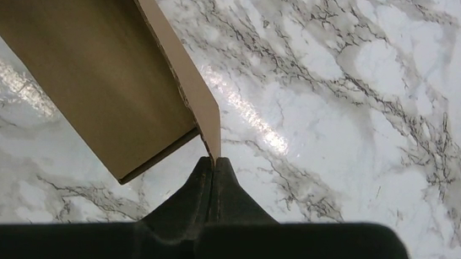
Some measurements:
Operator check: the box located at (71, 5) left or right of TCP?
Left.
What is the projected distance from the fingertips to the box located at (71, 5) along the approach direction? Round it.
5 centimeters.
